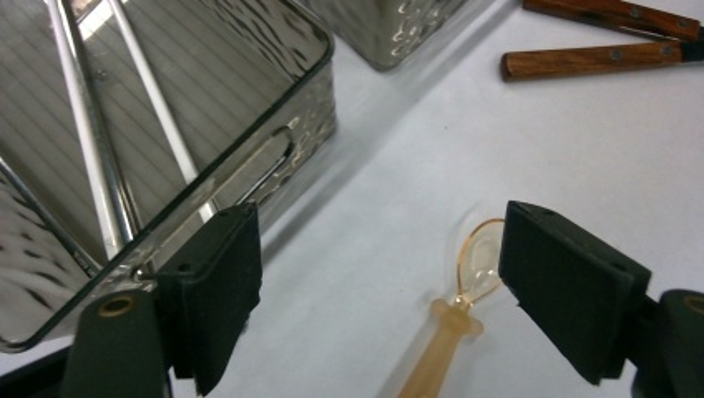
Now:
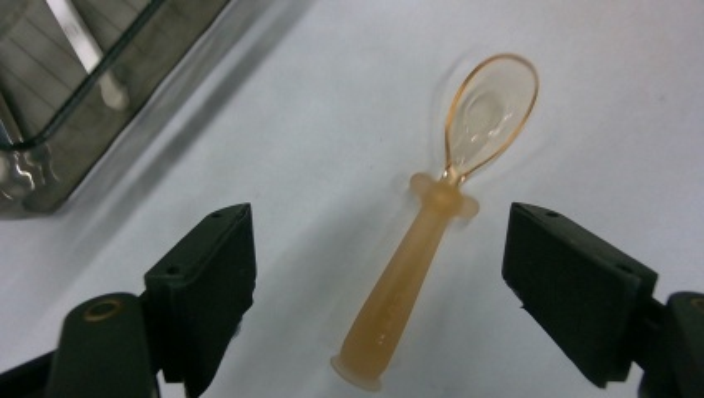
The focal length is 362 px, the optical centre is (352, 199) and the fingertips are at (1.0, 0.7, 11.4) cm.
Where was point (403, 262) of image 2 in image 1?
[427, 366]
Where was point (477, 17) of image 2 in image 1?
[480, 184]
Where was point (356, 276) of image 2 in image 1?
[387, 377]
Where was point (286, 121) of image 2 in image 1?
[338, 252]
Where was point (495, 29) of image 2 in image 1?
[493, 193]
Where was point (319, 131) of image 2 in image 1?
[362, 261]
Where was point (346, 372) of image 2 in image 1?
out of view
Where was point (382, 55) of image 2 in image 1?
[410, 207]
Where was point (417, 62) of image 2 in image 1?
[436, 213]
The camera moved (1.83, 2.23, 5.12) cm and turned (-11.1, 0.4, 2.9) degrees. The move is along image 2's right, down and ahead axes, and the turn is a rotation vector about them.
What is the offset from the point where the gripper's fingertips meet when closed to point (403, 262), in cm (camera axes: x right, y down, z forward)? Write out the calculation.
In image 1: (427, 366)
Lens distortion: small, but the point shifts too little to triangulate reliably
Depth ≈ 13.8 cm
Right of the camera = (x − centre x) × depth ÷ focal length = (403 − 352) × 13.8 ÷ 362 = 1.9 cm
Down from the camera = (y − centre y) × depth ÷ focal length = (262 − 199) × 13.8 ÷ 362 = 2.4 cm
Offset = (right, down, depth) − fingertips = (1.9, 2.4, 13.8) − (1.0, 0.7, 11.4) = (0.9, 1.7, 2.4) cm
Between the fingers? no
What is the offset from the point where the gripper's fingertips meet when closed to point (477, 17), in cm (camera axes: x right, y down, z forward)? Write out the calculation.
In image 1: (480, 184)
Lens distortion: small
Without the rotation = (480, 184) rotated by (11.1, -0.4, -2.9) degrees = (478, 106)
Shift in y = 106 − 17 = 89 px
Pixels from centre = 106 − 199 = -93 px
Depth = (focal length × move down − pixels from centre × move ahead) ÷ shift = (362 × 2.23 − (-93) × 5.12) ÷ 89 = (807.26 − (-476.16)) ÷ 89 = 1283.42 ÷ 89 = 14.4 cm
Right of the camera = (x − centre x) × depth ÷ focal length = (477 − 352) × 14.4 ÷ 362 = 5.0 cm
Down from the camera = (y − centre y) × depth ÷ focal length = (17 − 199) × 14.4 ÷ 362 = -7.2 cm
Offset = (right, down, depth) − fingertips = (5.0, -7.2, 14.4) − (1.0, 0.7, 11.4) = (4.0, -7.9, 3.0) cm
Between the fingers? no
